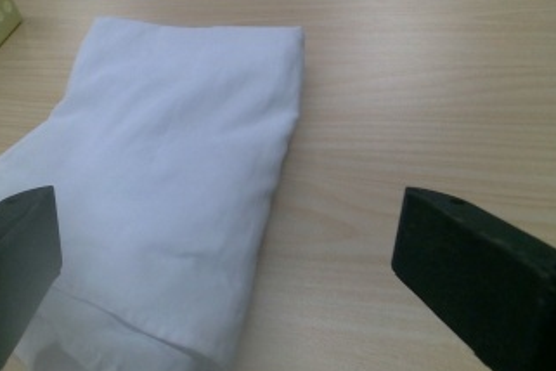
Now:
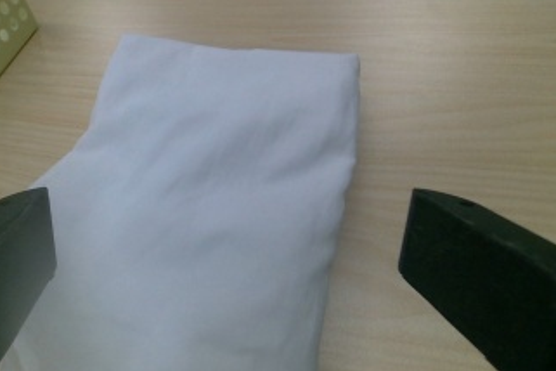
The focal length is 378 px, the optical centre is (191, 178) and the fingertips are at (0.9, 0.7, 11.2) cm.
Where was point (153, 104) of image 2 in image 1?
[121, 75]
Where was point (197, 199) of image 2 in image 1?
[155, 148]
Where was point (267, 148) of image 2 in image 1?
[219, 106]
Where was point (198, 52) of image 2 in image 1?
[163, 31]
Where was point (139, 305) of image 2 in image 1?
[103, 229]
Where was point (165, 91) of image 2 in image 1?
[132, 63]
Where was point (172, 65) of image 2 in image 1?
[139, 42]
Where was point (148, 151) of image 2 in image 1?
[114, 113]
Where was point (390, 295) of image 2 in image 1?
[324, 225]
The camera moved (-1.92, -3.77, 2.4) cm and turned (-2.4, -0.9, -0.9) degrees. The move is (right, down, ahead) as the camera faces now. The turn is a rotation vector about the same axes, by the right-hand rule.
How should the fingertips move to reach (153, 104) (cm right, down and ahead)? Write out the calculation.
In image 1: (121, 75)
Lens distortion: small
With the camera's turn undone = (121, 75) rotated by (2.4, 0.9, 0.9) degrees = (128, 57)
Shift in y = 57 - 104 = -47 px
Pixels from centre = 57 - 178 = -121 px
Depth = (focal length · move down - pixels from centre · move ahead) / shift = (378 · (-3.77) - (-121) · 2.4) / (-47) = (-1425.06 - (-290.4)) / (-47) = -1134.66 / (-47) = 24.1 cm
Right of the camera = (x - centre x) · depth / focal length = (153 - 191) · 24.1 / 378 = -2.4 cm
Down from the camera = (y - centre y) · depth / focal length = (104 - 178) · 24.1 / 378 = -4.7 cm
Offset = (right, down, depth) - fingertips = (-2.4, -4.7, 24.1) - (0.9, 0.7, 11.2) = (-3.3, -5.4, 12.9) cm
Between the fingers? no
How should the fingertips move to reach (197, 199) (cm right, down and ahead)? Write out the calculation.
In image 1: (155, 148)
Lens distortion: small
With the camera's turn undone = (155, 148) rotated by (2.4, 0.9, 0.9) degrees = (161, 132)
Shift in y = 132 - 199 = -67 px
Pixels from centre = 132 - 178 = -46 px
Depth = (focal length · move down - pixels from centre · move ahead) / shift = (378 · (-3.77) - (-46) · 2.4) / (-67) = (-1425.06 - (-110.4)) / (-67) = -1314.66 / (-67) = 19.6 cm
Right of the camera = (x - centre x) · depth / focal length = (197 - 191) · 19.6 / 378 = 0.3 cm
Down from the camera = (y - centre y) · depth / focal length = (199 - 178) · 19.6 / 378 = 1.1 cm
Offset = (right, down, depth) - fingertips = (0.3, 1.1, 19.6) - (0.9, 0.7, 11.2) = (-0.6, 0.4, 8.4) cm
Between the fingers? no
